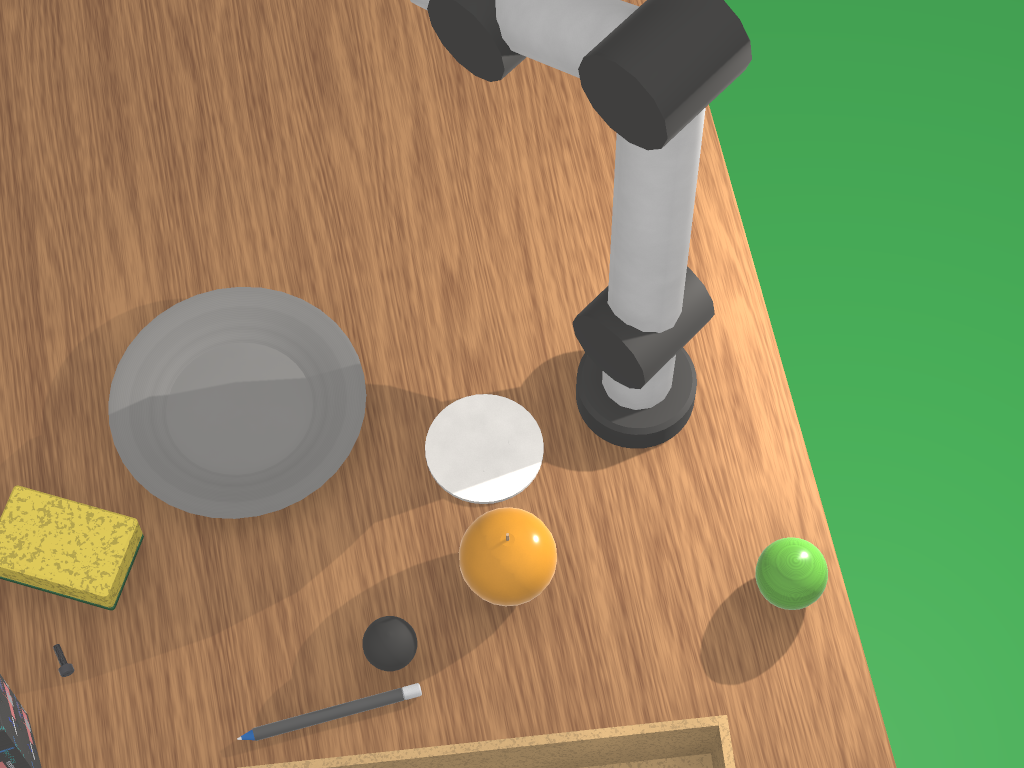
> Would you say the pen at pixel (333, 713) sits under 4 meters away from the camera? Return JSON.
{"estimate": true}
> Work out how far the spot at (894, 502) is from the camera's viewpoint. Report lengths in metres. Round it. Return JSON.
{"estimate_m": 2.6}
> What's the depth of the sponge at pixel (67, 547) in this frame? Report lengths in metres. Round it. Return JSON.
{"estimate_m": 1.7}
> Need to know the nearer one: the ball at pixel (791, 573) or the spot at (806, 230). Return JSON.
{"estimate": "ball at pixel (791, 573)"}
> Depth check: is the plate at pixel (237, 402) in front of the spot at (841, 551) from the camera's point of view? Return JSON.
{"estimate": true}
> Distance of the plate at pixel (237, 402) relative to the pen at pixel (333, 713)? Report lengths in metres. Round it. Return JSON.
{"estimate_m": 0.3}
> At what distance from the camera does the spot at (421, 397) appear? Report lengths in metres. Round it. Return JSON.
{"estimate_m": 1.8}
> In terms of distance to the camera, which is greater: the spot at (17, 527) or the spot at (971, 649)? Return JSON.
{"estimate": "spot at (971, 649)"}
